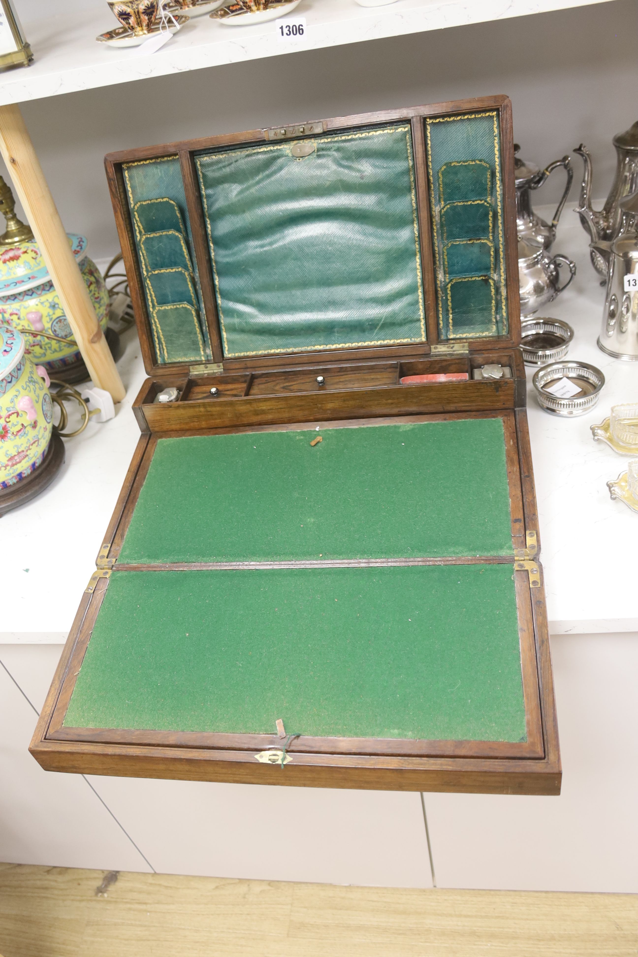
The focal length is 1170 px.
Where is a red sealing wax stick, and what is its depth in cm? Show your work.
Location: (435, 377)
Edges: (400, 380), (468, 376)
Span in pixels = sqrt((468 - 400)^2 + (380 - 376)^2) = 68 px
True span: about 6.9 cm
Distance = focal length * true span / span in pixels = 1170 * 6.9 / 68 = 118.7 cm
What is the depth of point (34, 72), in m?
1.138
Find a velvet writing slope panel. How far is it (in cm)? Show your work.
Location: (319, 608)
Edges: (98, 619), (511, 569)
Span in pixels = sqrt((511 - 98)^2 + (619 - 569)^2) = 416 px
True span: about 37.5 cm
Distance = focal length * true span / span in pixels = 1170 * 37.5 / 416 = 105.5 cm
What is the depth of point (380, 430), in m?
1.184
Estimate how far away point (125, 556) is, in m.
1.124
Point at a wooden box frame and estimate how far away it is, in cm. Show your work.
Location: (327, 408)
Edges: (308, 786), (346, 120)
Span in pixels = sqrt((346 - 308)^2 + (786 - 120)^2) = 667 px
True span: about 63.9 cm
Distance = focal length * true span / span in pixels = 1170 * 63.9 / 667 = 112.1 cm
